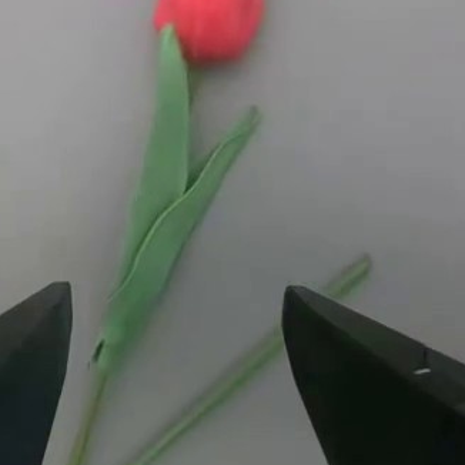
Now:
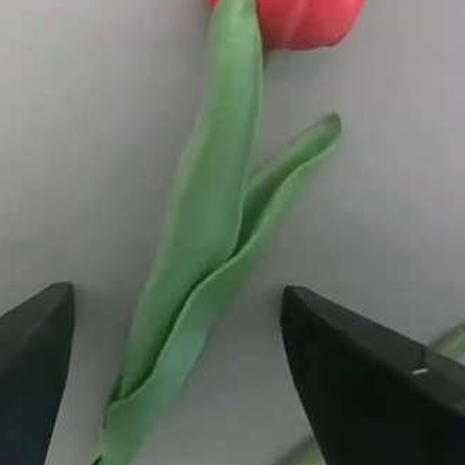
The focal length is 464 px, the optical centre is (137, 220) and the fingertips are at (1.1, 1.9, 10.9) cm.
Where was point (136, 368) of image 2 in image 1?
[123, 272]
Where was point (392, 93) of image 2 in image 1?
[293, 89]
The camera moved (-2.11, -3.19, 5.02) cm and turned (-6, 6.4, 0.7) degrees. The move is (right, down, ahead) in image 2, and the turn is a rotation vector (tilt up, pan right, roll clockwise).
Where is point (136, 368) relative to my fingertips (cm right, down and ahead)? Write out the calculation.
Match in image 1: (123, 272)
Lens distortion: small
Corrected for the turn = (123, 272) rotated by (6, -6.4, -0.7) degrees = (71, 224)
Disparity in y = 224 - 368 = -144 px
Pixels from centre = 224 - 220 = 4 px
Depth = (focal length * move down - pixels from centre * move ahead) / disparity = (464 * (-3.19) - 4 * 5.02) / (-144) = (-1480.16 - 20.08) / (-144) = -1500.24 / (-144) = 10.4 cm
Right of the camera = (x - centre x) * depth / focal length = (136 - 137) * 10.4 / 464 = 0.0 cm
Down from the camera = (y - centre y) * depth / focal length = (368 - 220) * 10.4 / 464 = 3.3 cm
From the fingertips = (right, down, depth) - fingertips = (0.0, 3.3, 10.4) - (1.1, 1.9, 10.9) = (-1.1, 1.4, -0.5) cm
Would closing now pinch that exact spot? maybe
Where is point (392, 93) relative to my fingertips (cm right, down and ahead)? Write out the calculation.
Match in image 1: (293, 89)
Lens distortion: small
Corrected for the turn = (293, 89) rotated by (6, -6.4, -0.7) degrees = (240, 38)
Disparity in x = 240 - 392 = -152 px
Pixels from centre = 240 - 137 = 103 px
Depth = (focal length * move right - pixels from centre * move ahead) / disparity = (464 * (-2.11) - 103 * 5.02) / (-152) = (-979.04 - 517.06) / (-152) = -1496.1 / (-152) = 9.8 cm
Right of the camera = (x - centre x) * depth / focal length = (392 - 137) * 9.8 / 464 = 5.4 cm
Down from the camera = (y - centre y) * depth / focal length = (93 - 220) * 9.8 / 464 = -2.7 cm
From the fingertips = (right, down, depth) - fingertips = (5.4, -2.7, 9.8) - (1.1, 1.9, 10.9) = (4.3, -4.6, -1.1) cm
Would closing now pinch that exact spot? no
